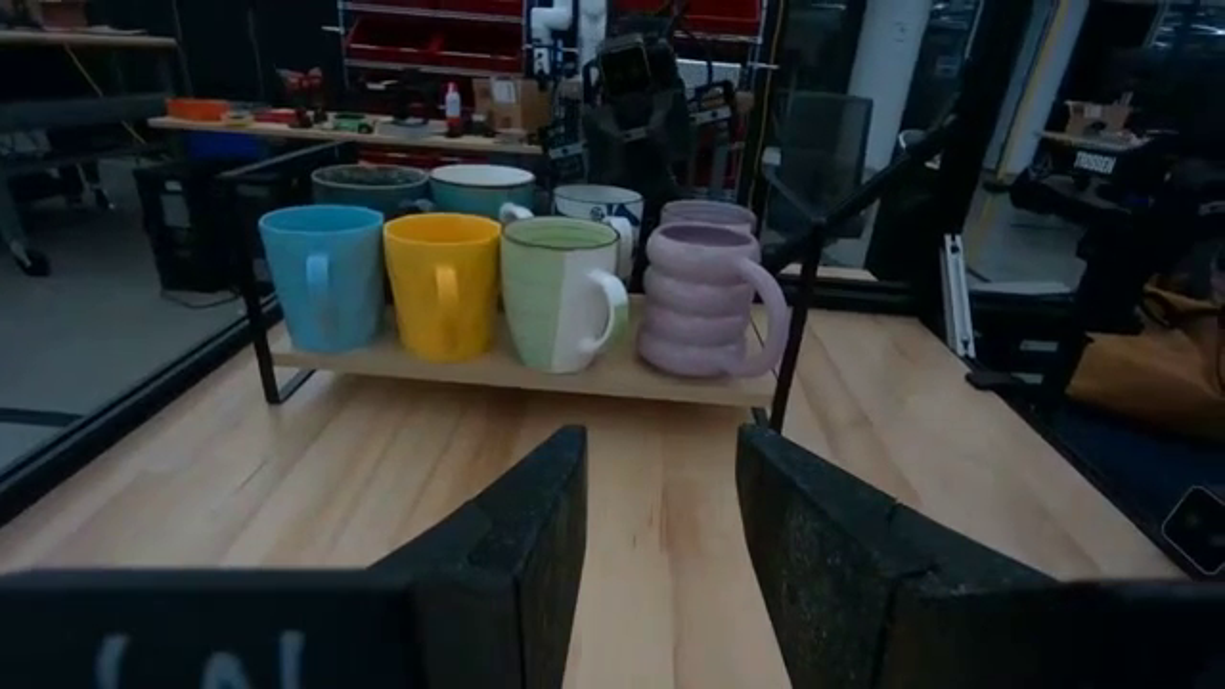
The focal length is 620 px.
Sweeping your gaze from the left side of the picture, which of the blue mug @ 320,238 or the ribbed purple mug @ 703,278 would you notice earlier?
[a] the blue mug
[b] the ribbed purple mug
[a] the blue mug
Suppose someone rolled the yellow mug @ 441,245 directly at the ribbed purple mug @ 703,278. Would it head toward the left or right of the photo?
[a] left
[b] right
[b] right
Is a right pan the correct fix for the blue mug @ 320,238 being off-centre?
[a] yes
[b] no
[b] no
